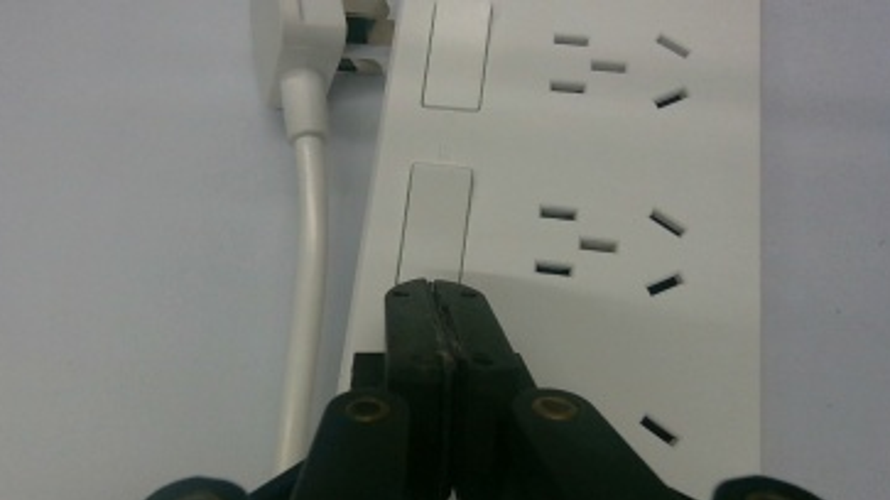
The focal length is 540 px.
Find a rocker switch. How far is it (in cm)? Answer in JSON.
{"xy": [435, 221], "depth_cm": 11.7}
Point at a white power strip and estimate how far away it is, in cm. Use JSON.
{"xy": [604, 160], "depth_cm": 11.7}
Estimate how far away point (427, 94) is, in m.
0.124
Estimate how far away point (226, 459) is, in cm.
13.4
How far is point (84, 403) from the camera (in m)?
0.140
